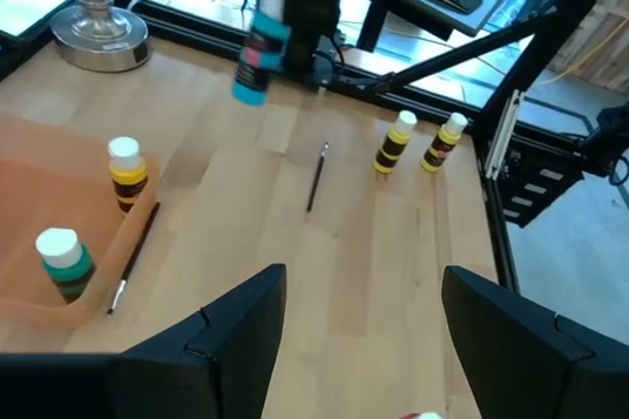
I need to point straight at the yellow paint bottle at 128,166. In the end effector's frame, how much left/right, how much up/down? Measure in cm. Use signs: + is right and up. [-20.5, -2.5]
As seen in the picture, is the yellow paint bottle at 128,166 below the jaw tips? no
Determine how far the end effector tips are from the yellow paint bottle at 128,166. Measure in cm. 33.4
